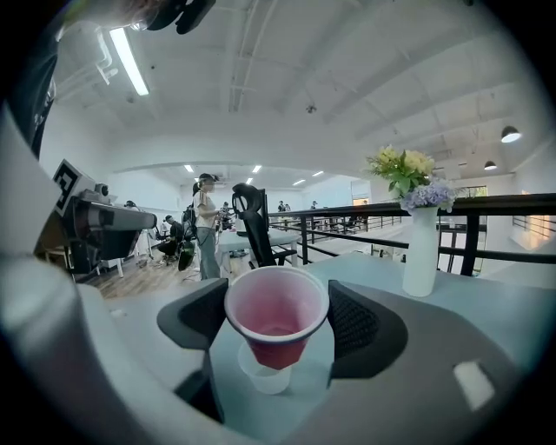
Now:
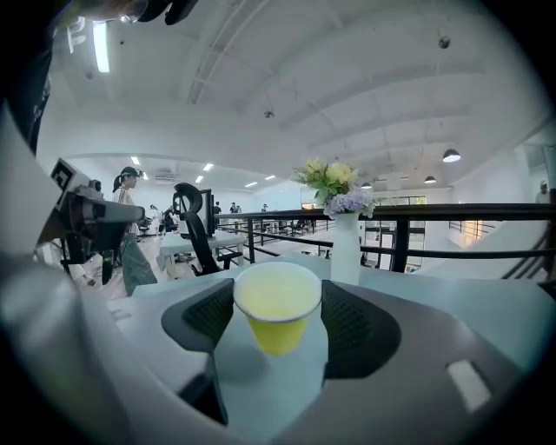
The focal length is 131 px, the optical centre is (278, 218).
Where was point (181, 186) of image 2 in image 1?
[239, 187]
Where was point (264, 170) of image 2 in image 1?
[311, 167]
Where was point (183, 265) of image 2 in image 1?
[237, 260]
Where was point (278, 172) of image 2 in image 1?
[326, 168]
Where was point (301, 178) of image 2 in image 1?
[375, 169]
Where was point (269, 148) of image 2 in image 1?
[315, 143]
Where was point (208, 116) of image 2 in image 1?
[251, 119]
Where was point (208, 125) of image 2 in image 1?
[252, 129]
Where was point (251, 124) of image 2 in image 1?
[294, 122]
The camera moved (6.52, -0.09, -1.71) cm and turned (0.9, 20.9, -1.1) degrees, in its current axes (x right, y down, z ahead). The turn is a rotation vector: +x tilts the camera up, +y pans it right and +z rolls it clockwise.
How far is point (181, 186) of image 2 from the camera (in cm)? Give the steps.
Same point in image 1: (239, 187)
Lens distortion: too large to triangulate
Estimated depth ~ 56.4 cm
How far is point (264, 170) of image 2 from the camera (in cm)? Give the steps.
Same point in image 1: (311, 167)
Lens distortion: small
Without the rotation = (311, 167) rotated by (-0.9, -20.9, 1.1) degrees = (263, 171)
Parallax in x = 263 - 264 = -1 px, too small to triangulate
Estimated depth ~ 351.2 cm
